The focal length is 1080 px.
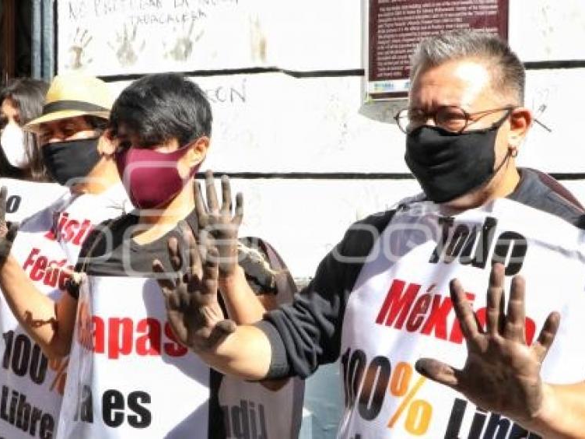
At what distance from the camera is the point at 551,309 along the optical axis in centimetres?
205

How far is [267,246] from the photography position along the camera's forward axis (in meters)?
2.75

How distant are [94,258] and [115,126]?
1.15 ft

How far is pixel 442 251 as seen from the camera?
7.28ft

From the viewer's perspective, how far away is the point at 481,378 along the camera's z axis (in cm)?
172

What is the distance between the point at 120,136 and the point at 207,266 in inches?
30.8

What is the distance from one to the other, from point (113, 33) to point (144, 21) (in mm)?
212

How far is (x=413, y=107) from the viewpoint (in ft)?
7.28

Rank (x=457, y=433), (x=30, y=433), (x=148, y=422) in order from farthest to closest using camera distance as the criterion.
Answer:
1. (x=30, y=433)
2. (x=148, y=422)
3. (x=457, y=433)

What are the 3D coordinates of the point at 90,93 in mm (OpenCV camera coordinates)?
(-660, -414, 3533)

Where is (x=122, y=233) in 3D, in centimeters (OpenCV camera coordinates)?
(-45, 4, 283)

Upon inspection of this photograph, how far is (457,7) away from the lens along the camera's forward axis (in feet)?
16.0

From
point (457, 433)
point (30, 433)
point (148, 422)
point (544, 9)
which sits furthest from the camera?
point (544, 9)

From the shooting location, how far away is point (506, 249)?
2.14 m

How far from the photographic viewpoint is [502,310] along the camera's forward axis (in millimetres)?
1721

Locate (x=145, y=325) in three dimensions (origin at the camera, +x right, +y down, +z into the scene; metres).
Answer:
(-0.36, 0.26, 2.67)

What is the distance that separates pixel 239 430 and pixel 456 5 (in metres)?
2.83

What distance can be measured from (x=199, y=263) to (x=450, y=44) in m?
0.67

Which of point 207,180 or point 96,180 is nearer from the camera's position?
point 207,180

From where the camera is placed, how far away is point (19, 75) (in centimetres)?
782

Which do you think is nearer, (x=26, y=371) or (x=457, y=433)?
(x=457, y=433)

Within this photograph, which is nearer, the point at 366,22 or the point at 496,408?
the point at 496,408

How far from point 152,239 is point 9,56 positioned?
5435 mm
